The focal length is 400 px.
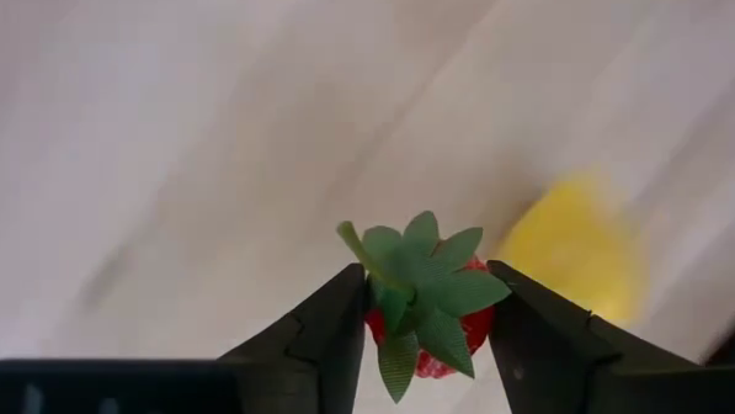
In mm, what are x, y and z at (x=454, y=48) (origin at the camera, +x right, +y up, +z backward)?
(30, 55, -138)

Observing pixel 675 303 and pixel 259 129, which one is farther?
pixel 675 303

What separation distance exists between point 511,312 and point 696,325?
0.175m

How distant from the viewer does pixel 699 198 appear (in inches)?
6.76

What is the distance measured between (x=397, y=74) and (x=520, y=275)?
0.079 metres

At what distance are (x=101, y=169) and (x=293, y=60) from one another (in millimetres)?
70

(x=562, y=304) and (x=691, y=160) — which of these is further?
(x=691, y=160)

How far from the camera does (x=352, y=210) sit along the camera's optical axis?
0.145m

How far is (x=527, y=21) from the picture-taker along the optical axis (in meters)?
0.140

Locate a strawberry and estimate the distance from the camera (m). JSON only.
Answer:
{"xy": [425, 311], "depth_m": 0.087}

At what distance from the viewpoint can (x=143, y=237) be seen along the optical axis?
0.134 m

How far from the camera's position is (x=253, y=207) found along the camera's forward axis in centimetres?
13.9

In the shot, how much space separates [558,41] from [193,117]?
13.0 cm

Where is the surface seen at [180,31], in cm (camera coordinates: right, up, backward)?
(-5.7, 5.3, -12.2)

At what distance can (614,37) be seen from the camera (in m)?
0.147

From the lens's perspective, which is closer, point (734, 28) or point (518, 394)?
point (518, 394)

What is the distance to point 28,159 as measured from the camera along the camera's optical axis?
0.122 metres

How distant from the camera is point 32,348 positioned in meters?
0.135
